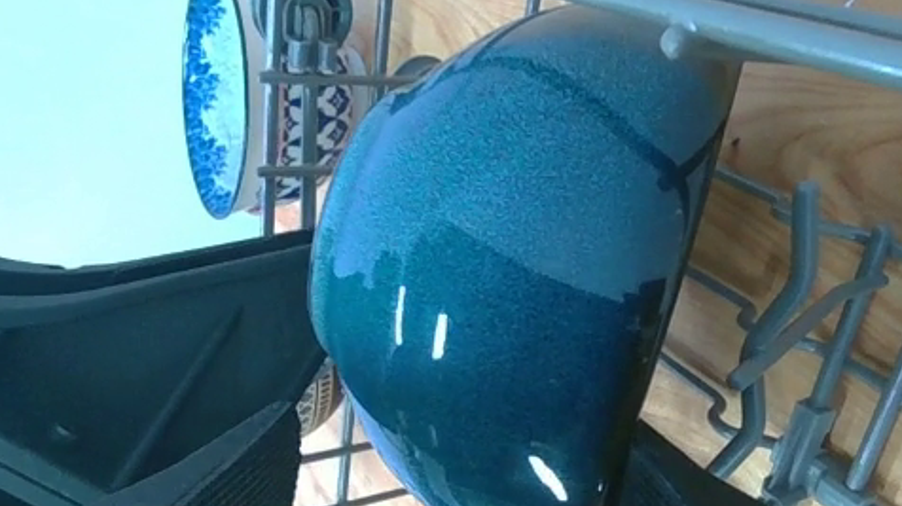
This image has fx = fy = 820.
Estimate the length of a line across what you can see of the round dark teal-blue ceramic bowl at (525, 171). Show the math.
Physical size ≈ 6.0 cm
Opposite edges: (322, 215), (665, 321)
Size in pixels = √((665 − 322)² + (321 − 215)²) = 359 px
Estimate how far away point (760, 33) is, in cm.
9.1
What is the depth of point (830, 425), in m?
0.195
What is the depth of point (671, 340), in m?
0.240
